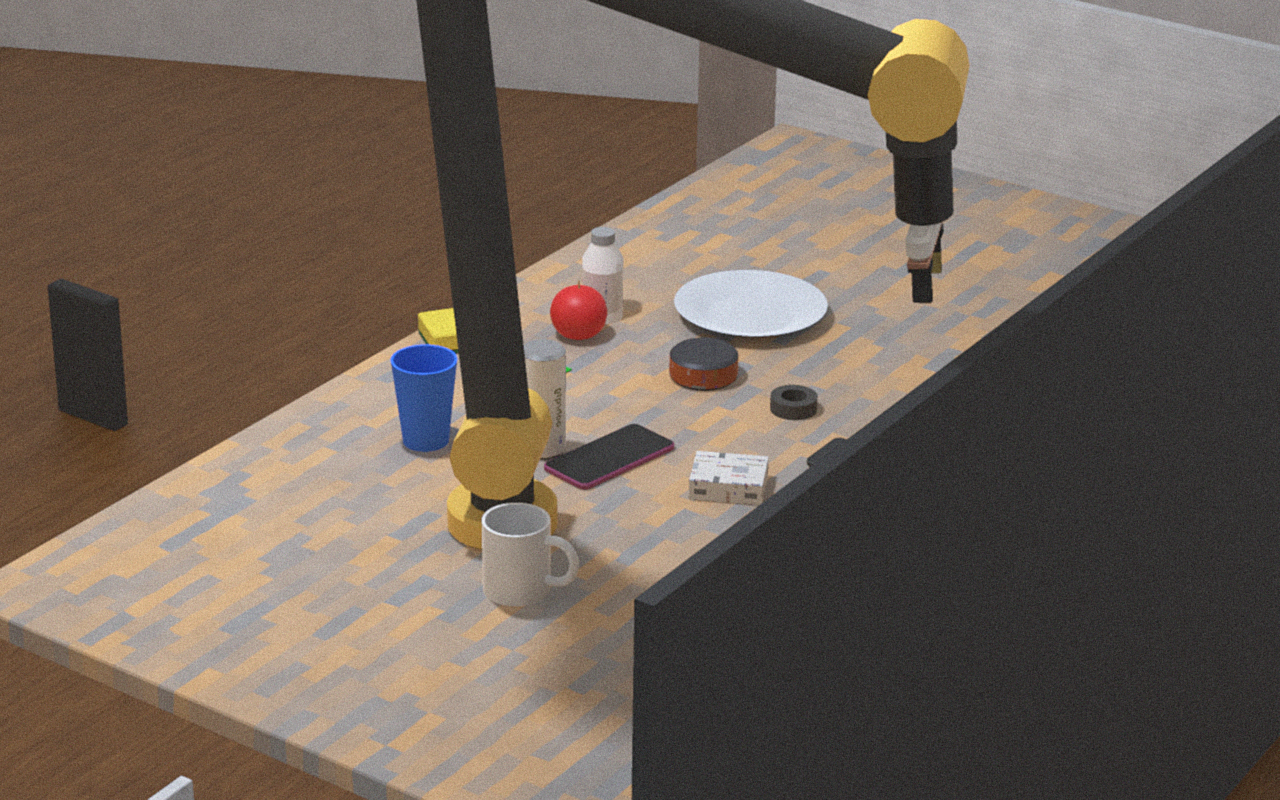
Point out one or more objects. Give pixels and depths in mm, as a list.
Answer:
- mug (520, 555): 2986 mm

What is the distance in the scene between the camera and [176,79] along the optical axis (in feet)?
20.914

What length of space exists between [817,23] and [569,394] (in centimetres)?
78.4

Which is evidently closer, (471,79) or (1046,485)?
(471,79)

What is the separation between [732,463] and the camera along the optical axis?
3.248 m

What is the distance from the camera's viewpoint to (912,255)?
9.399 ft

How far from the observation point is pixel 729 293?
145.57 inches

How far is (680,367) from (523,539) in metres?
0.543

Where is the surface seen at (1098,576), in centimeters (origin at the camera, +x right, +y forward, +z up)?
(53.4, 330.0, -20.5)

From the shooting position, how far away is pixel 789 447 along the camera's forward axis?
3.338 m

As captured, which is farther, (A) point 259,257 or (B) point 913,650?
(A) point 259,257

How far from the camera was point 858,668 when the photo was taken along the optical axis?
2.805m

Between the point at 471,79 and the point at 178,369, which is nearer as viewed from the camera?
the point at 471,79

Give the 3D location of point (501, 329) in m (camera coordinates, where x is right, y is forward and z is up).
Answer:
(-0.148, 3.020, 0.075)

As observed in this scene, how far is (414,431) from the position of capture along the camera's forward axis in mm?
3303

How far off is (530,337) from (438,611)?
2.179 ft

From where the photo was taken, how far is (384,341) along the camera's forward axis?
205.13 inches

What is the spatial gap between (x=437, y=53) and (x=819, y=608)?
693 mm
